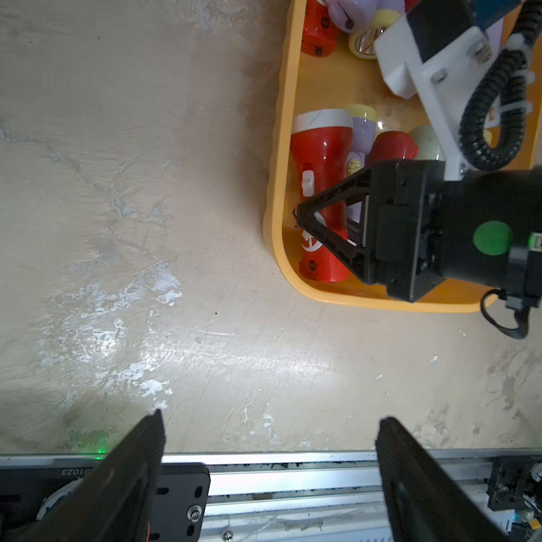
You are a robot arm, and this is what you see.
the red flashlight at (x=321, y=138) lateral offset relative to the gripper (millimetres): 36 to the right
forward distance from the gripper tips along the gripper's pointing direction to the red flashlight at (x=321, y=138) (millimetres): 184
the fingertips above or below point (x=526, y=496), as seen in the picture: above
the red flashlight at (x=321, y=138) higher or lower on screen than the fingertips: higher
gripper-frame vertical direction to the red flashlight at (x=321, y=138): up
